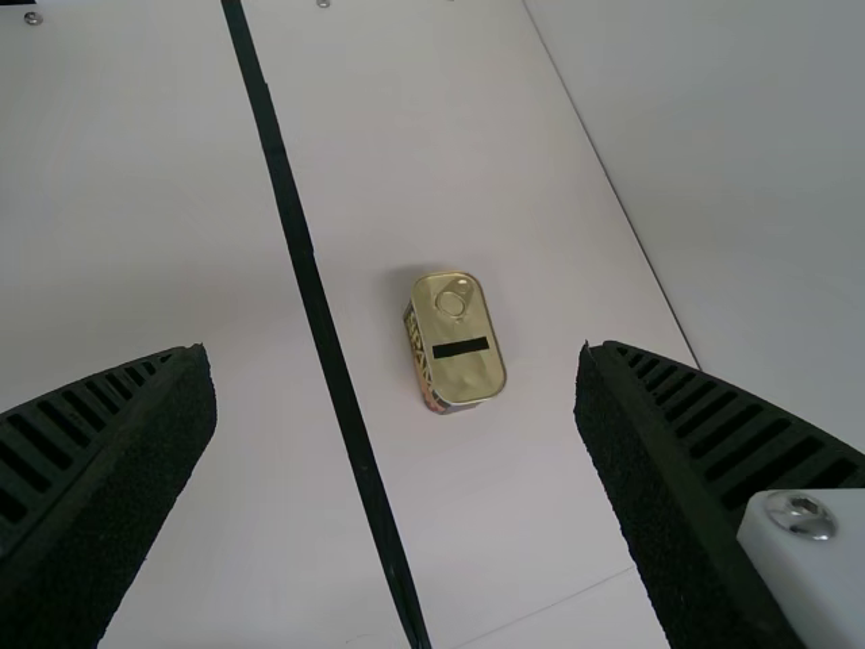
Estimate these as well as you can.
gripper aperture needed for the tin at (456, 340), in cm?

The tin at (456, 340): about 6.4cm.

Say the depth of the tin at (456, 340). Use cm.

38.8cm or so.

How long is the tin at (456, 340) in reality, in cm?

Roughly 10.4cm at its longest.

